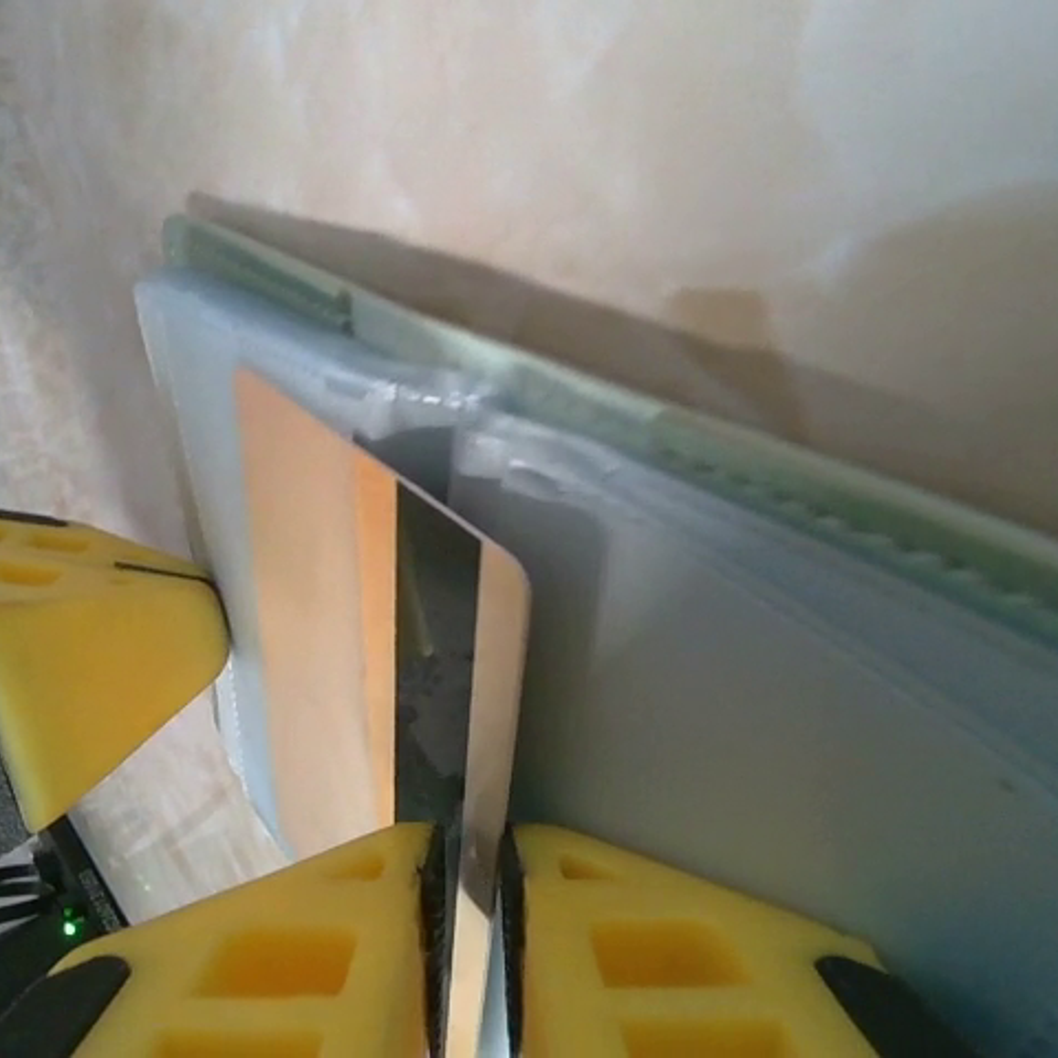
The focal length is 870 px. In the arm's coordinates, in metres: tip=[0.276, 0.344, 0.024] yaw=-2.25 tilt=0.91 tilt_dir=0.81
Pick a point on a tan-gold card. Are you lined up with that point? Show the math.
Tan-gold card: pixel (298, 598)
Where the gripper would land, going straight down: (477, 865)
Gap right in the image ~ -0.040 m
Gap up in the image ~ 0.016 m
Image right, in the arm's axes = (cos(yaw), sin(yaw)) = (cos(-2.25), sin(-2.25)) = (-0.628, -0.778)
Image up, in the arm's axes = (-sin(yaw), cos(yaw)) = (0.778, -0.628)
Move = gap right * image right + gap up * image up = -0.040 * (-0.628, -0.778) + 0.016 * (0.778, -0.628) = (0.038, 0.021) m
New position = tip + move = (0.276, 0.344) + (0.038, 0.021) = (0.314, 0.365) m
Distance to move = sqrt(0.038**2 + 0.021**2) = 0.043 m
Lined up (within 0.02 m)? 0.043 >= 0.02, so no
